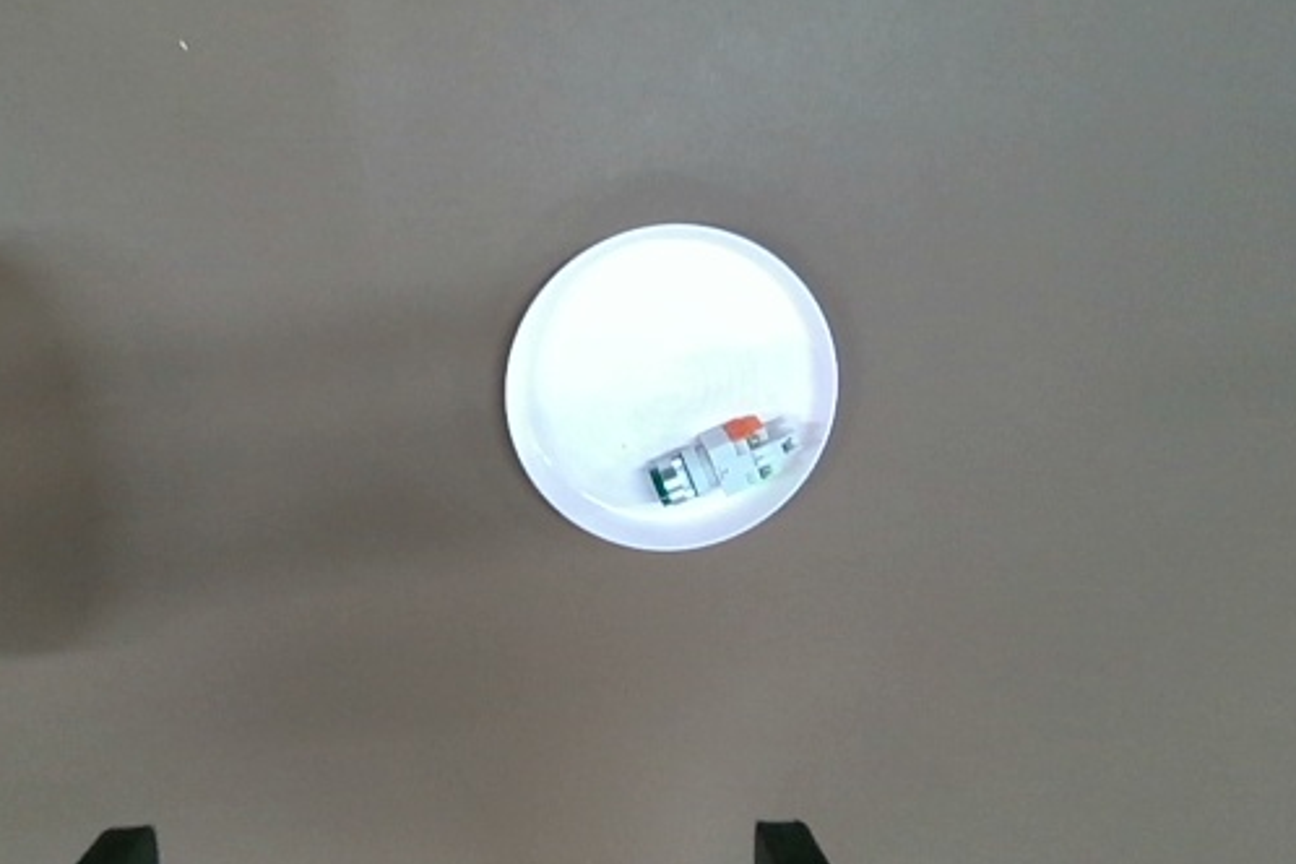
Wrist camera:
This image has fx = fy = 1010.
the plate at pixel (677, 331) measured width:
19 cm
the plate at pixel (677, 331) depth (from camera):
57 cm
